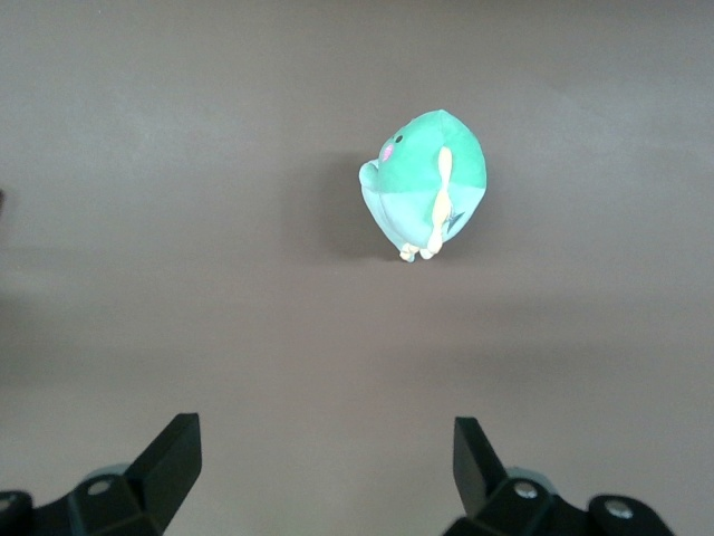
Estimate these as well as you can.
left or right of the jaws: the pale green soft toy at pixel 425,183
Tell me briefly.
Right, judging by the image.
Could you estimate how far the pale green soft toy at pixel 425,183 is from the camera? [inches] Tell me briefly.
Approximately 15.2 inches.
